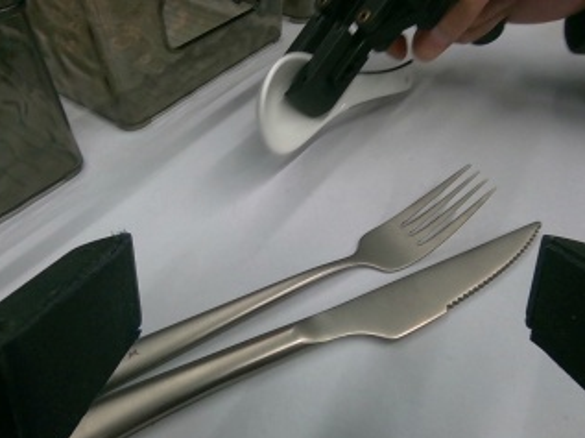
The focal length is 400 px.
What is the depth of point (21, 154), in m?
0.168
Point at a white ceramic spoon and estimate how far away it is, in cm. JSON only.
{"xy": [286, 126], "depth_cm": 19.5}
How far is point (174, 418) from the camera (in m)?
0.128
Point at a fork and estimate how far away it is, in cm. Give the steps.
Location: (405, 239)
Endpoints: (106, 391), (468, 199)
Span in pixels = sqrt((468 - 106)**2 + (391 - 199)**2) = 410 px
True span ~ 18.0 cm
Depth = focal length * true span / span in pixels = 400 * 18.0 / 410 = 17.6 cm
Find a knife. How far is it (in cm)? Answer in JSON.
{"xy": [390, 311], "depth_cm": 15.8}
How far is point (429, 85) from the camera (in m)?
0.274
